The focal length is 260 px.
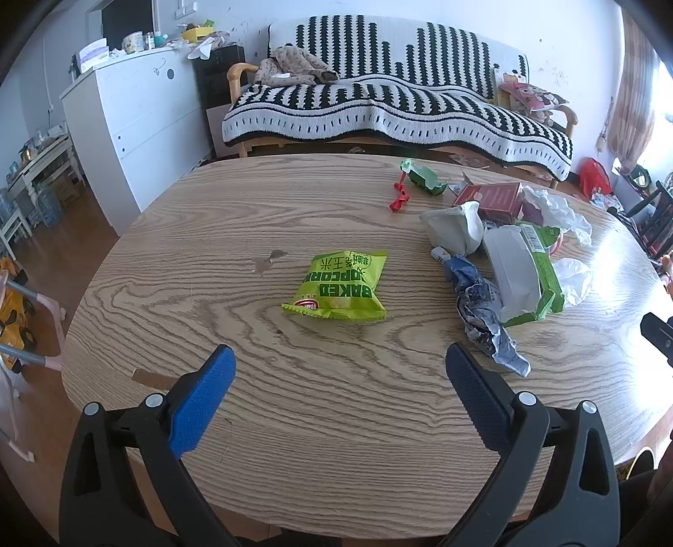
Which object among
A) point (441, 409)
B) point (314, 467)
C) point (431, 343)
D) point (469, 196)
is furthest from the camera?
point (469, 196)

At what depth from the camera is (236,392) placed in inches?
7.16

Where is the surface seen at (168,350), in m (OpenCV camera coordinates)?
(-0.163, 0.075, 0.202)

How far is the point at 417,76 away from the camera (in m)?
1.08

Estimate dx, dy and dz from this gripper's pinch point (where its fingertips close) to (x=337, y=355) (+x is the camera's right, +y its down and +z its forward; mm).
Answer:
(0, 34, 75)

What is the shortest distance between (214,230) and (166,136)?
1203 mm

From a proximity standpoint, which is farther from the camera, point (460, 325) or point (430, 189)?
point (430, 189)

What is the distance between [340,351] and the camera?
0.683ft

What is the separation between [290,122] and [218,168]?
599 mm

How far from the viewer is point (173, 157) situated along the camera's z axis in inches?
43.43

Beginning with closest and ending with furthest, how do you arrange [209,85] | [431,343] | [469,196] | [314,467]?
[314,467] → [431,343] → [469,196] → [209,85]

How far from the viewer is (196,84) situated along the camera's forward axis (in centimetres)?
111.0

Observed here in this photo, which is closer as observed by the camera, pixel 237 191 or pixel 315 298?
pixel 315 298

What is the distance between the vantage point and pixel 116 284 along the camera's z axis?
0.840ft

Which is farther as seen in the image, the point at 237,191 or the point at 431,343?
the point at 237,191

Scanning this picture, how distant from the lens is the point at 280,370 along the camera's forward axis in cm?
19.7

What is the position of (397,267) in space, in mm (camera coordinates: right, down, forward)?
(64, -5, 268)

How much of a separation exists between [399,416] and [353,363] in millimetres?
57

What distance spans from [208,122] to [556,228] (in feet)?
6.05

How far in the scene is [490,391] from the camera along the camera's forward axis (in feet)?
0.23

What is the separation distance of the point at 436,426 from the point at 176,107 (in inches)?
64.64

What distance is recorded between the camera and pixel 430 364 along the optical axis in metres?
0.20

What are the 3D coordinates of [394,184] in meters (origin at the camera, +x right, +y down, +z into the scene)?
(0.087, -0.132, 0.371)

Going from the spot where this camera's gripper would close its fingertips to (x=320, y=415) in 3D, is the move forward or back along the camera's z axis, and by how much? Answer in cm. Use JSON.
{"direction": "forward", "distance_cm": 4.2}

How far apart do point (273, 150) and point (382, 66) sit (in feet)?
2.60

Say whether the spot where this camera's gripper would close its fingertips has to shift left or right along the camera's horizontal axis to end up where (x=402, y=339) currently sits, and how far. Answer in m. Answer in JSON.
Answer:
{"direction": "right", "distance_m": 0.056}

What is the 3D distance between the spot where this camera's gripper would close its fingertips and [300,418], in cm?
8.9
